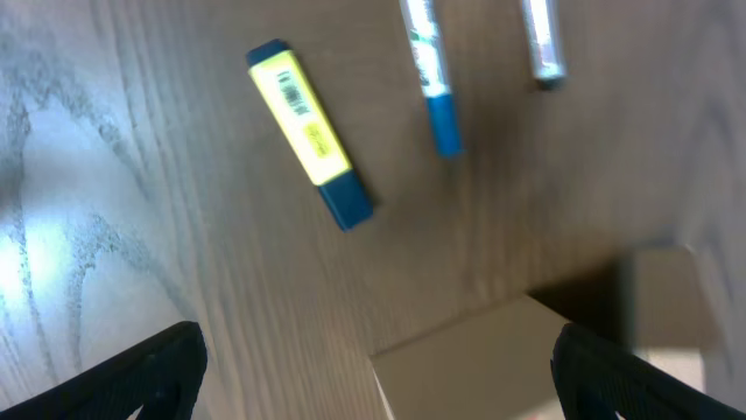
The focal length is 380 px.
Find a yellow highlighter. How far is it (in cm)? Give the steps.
Position in the image: (275, 71)
Edge pixels: (261, 46), (362, 221)
Apparent size = √((362 − 261)² + (221 − 46)²) = 202 px
Actual size ≈ 11.5 cm
Depth = focal length × actual size / apparent size = 380 × 11.5 / 202 = 21.6 cm
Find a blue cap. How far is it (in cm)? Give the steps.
Position in the image: (441, 106)
Edge pixels: (438, 95), (452, 157)
Apparent size = √((452 − 438)² + (157 − 95)²) = 64 px
Actual size ≈ 4.0 cm
Depth = focal length × actual size / apparent size = 380 × 4.0 / 64 = 23.8 cm
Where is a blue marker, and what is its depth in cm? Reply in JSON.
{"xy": [426, 57], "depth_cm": 23.2}
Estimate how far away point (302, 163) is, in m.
0.22
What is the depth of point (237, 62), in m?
0.21
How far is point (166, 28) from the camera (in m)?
0.20
